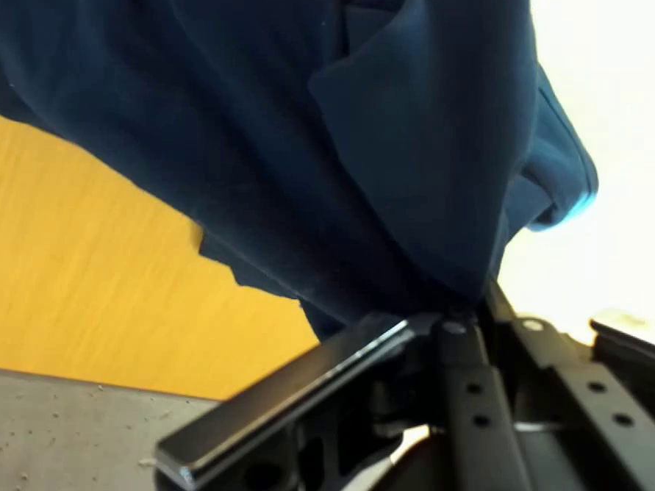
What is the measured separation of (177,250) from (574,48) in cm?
32.5

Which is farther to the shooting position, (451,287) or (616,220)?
(616,220)

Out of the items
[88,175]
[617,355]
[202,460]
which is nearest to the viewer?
[202,460]

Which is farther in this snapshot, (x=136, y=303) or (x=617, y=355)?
(x=136, y=303)

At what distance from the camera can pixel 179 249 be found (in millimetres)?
413

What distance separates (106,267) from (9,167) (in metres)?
0.093

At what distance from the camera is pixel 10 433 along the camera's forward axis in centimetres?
41.6

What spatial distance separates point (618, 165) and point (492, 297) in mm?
384

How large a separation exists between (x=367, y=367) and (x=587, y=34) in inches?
14.18

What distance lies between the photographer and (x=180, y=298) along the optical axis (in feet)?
1.446

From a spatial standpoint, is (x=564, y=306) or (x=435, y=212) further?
(x=564, y=306)

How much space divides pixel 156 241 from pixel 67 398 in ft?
0.529

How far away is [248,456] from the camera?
0.088 metres

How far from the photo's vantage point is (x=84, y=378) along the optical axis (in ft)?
1.541

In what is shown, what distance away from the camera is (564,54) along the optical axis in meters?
0.377

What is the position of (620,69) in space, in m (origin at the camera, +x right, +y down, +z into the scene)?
(0.222, -0.134, 0.393)

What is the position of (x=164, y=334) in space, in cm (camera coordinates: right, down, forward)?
(-13.4, 7.4, 45.9)

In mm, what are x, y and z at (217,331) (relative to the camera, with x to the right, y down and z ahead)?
(-93, 73, 471)

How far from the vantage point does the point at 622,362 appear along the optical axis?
0.373ft

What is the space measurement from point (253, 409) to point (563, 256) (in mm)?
482

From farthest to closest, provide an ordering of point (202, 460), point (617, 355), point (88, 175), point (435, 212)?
point (88, 175)
point (435, 212)
point (617, 355)
point (202, 460)

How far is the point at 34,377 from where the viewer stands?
0.454 m

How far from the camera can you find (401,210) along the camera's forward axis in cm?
14.8
